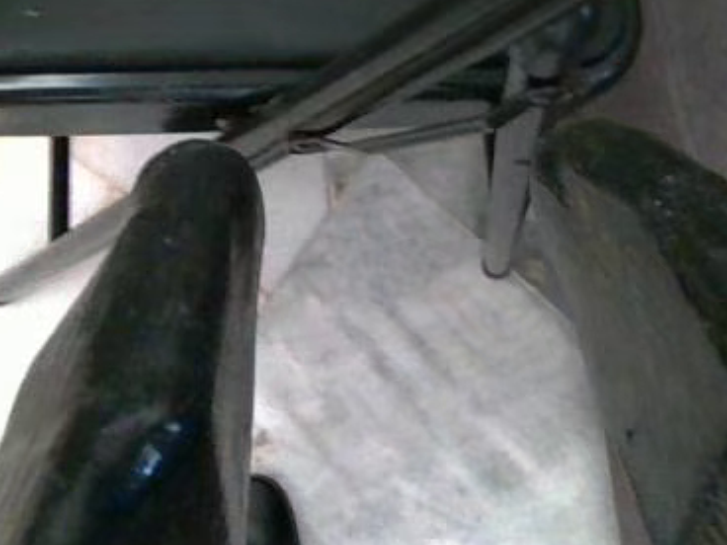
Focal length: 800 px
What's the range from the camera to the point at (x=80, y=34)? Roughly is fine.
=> about 29 centimeters
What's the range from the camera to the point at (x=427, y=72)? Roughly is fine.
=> about 23 centimeters
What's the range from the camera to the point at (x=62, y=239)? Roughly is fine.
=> about 48 centimeters
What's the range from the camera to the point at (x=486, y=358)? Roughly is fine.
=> about 69 centimeters
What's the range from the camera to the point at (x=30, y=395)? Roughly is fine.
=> about 6 centimeters
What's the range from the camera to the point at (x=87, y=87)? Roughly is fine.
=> about 29 centimeters
